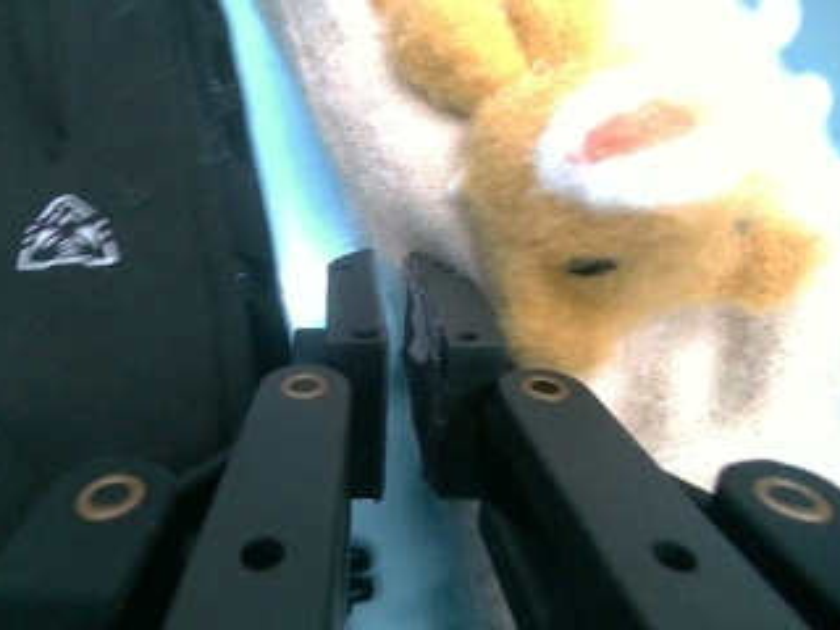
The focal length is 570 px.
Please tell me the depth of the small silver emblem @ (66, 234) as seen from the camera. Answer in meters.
The small silver emblem @ (66, 234) sits about 0.093 meters away.
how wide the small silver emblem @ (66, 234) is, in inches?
Something like 0.5 inches.
